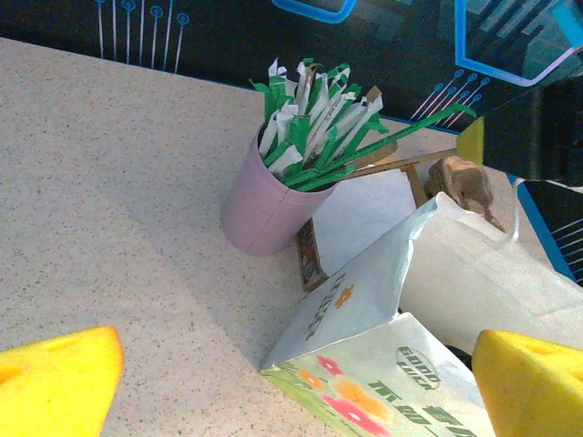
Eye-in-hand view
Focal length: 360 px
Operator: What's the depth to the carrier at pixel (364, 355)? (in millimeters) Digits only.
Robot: 233
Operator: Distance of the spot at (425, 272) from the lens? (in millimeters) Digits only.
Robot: 316
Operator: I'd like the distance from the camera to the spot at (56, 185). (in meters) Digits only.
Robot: 0.416
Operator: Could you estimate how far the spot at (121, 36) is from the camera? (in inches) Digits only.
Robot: 20.8
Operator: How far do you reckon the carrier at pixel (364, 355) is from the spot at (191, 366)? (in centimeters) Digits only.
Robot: 22.1
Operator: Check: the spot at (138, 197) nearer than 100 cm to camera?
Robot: yes
